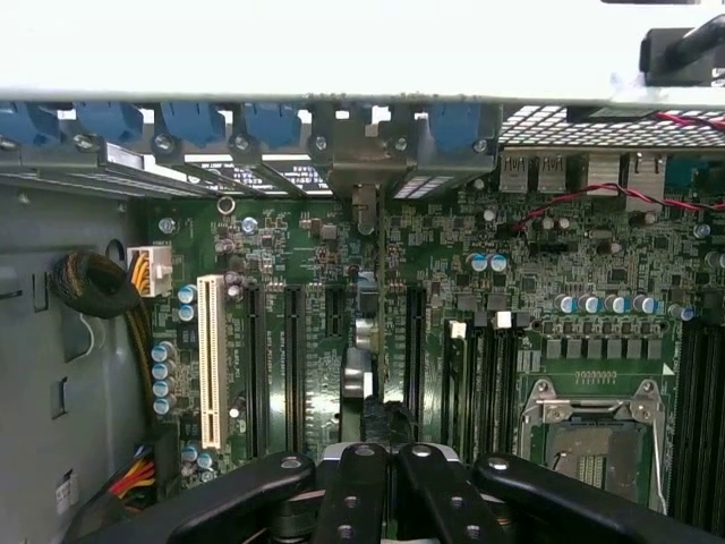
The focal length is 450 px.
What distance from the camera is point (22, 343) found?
0.501 feet

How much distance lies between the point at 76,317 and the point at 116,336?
34 mm

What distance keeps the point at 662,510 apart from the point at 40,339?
12.10 inches

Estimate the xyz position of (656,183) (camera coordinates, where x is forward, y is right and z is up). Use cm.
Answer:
(19.4, 12.9, 4.1)

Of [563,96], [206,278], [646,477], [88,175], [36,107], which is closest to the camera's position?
[563,96]

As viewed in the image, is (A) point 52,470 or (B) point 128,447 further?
(B) point 128,447

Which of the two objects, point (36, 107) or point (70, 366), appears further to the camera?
point (70, 366)

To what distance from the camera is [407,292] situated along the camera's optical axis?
0.740 feet

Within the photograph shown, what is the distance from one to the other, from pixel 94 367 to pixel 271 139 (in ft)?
0.486

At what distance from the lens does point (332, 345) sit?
0.752 ft

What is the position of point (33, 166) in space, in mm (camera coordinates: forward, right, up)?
(116, -86, 29)

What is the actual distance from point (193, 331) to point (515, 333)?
0.528 feet

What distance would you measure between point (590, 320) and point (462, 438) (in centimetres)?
9.0

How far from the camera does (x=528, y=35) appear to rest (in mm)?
72

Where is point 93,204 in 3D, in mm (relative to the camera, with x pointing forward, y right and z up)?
(190, -115, 31)

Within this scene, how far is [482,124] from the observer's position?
111mm

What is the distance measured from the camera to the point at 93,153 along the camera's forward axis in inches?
4.51

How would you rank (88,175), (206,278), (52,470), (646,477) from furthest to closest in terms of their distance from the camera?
1. (646,477)
2. (206,278)
3. (52,470)
4. (88,175)

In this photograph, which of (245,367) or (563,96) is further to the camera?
(245,367)

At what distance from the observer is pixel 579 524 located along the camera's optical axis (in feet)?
0.258

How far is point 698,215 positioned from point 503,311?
0.366 feet

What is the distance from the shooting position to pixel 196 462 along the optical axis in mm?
230

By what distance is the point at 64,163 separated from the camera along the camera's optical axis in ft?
0.377
